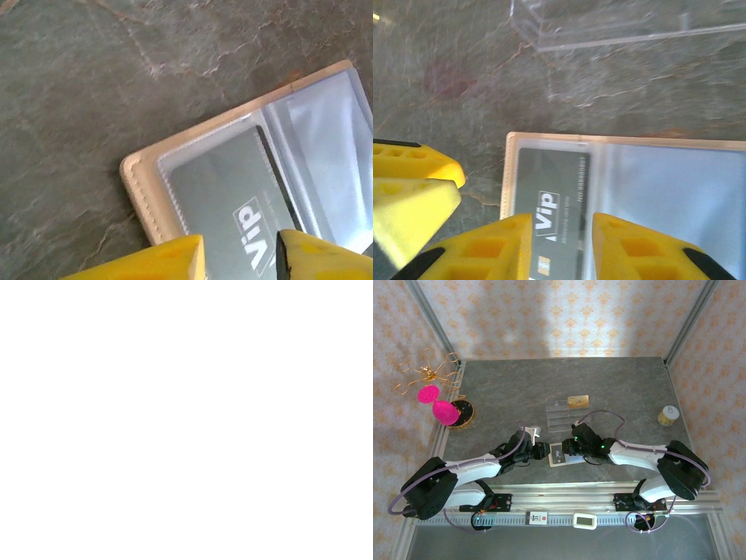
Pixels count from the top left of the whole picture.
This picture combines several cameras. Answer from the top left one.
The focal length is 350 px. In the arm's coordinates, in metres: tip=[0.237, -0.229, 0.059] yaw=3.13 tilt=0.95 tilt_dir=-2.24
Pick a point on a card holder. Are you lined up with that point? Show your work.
Card holder: at (137, 185)
Going straight down, the gripper lands at: (158, 239)
Gap right in the picture: about -0.011 m
Gap up in the picture: about 0.019 m
Picture right, in the arm's axes = (cos(yaw), sin(yaw)) = (cos(3.13), sin(3.13)) = (-1.000, 0.012)
Picture up, in the arm's axes = (-sin(yaw), cos(yaw)) = (-0.012, -1.000)
Move = gap right * picture right + gap up * picture up = -0.011 * (-1.000, 0.012) + 0.019 * (-0.012, -1.000) = (0.011, -0.019) m
New position = tip + move = (0.237, -0.229) + (0.011, -0.019) = (0.248, -0.248) m
Distance to move = sqrt(0.011^2 + (-0.019)^2) = 0.022 m
Lined up (within 0.02 m)? 0.022 >= 0.02, so no
